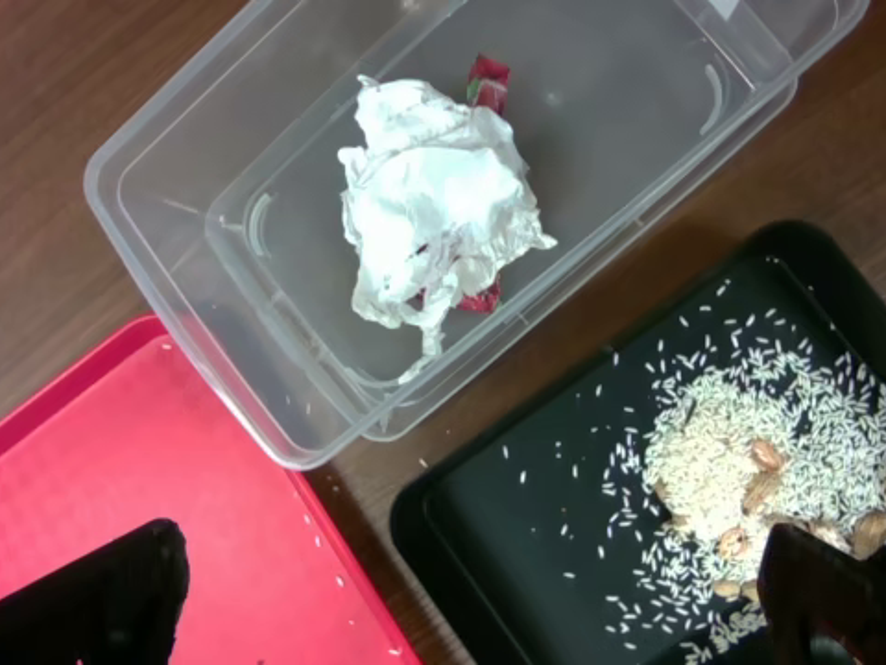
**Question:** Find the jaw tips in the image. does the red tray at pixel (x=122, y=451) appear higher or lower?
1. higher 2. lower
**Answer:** 1

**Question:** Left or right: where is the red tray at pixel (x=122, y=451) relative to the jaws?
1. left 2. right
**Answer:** 1

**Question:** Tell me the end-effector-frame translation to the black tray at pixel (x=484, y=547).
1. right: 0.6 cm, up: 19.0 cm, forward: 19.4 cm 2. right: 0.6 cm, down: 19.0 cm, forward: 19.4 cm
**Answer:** 2

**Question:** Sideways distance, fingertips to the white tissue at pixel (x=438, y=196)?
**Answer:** left: 2.0 cm

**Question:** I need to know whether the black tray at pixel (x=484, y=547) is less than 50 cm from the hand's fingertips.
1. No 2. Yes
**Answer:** 2

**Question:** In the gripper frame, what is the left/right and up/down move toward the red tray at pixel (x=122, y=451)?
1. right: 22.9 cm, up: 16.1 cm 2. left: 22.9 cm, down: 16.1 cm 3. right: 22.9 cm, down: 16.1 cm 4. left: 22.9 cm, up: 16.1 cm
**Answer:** 2

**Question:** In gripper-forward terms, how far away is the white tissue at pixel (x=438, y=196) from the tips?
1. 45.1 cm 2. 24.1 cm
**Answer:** 2

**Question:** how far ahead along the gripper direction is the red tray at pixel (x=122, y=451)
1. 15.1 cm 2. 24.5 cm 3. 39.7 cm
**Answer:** 2

